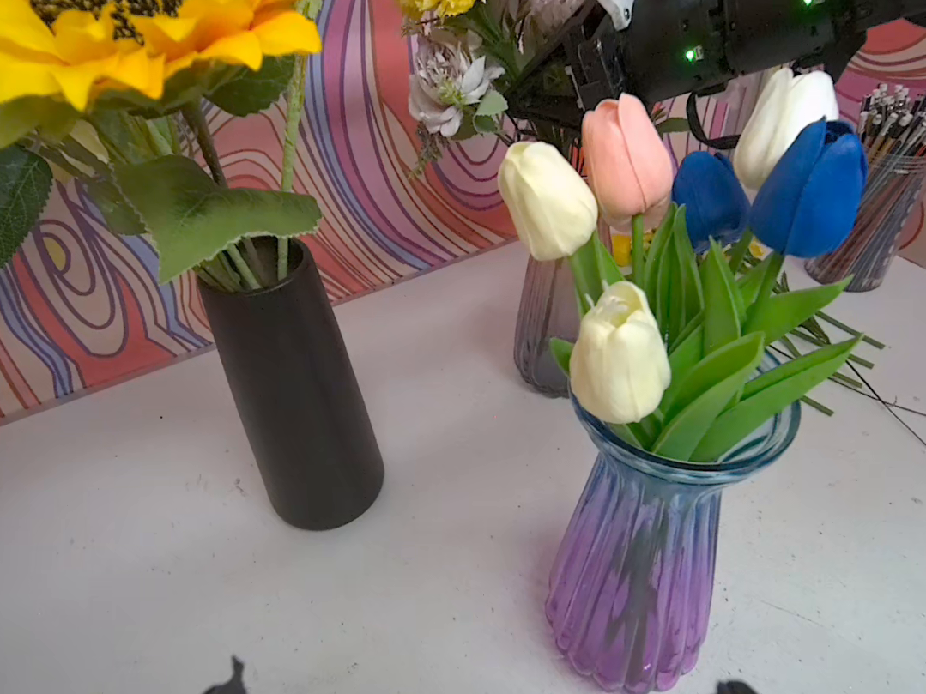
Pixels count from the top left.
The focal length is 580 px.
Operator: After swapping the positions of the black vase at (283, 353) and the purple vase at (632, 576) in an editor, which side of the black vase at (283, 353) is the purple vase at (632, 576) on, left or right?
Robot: Left
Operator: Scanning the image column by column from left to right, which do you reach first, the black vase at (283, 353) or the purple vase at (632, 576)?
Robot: The black vase
